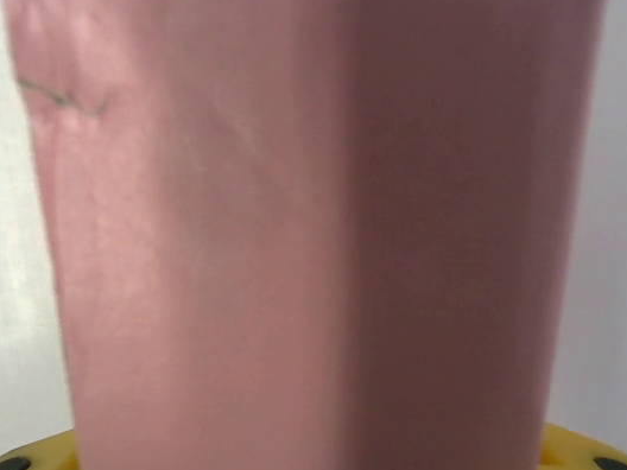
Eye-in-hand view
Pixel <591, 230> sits 0.159 metres from the camera.
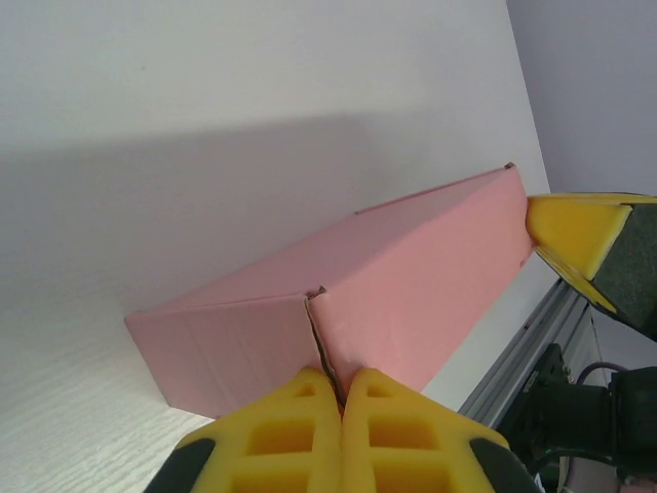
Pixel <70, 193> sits 0.142 metres from the camera.
